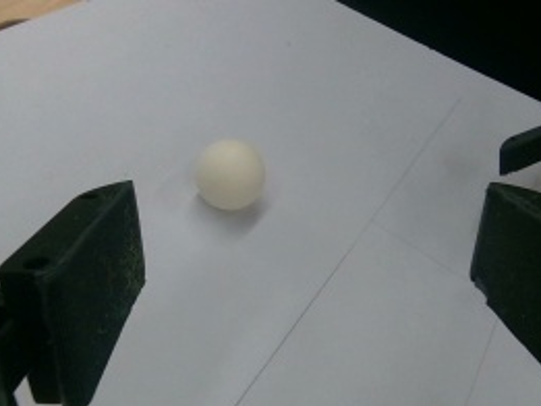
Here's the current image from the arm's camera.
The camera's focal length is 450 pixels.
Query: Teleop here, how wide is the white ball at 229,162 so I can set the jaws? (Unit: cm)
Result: about 3.6 cm
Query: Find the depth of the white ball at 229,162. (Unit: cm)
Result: about 23.9 cm
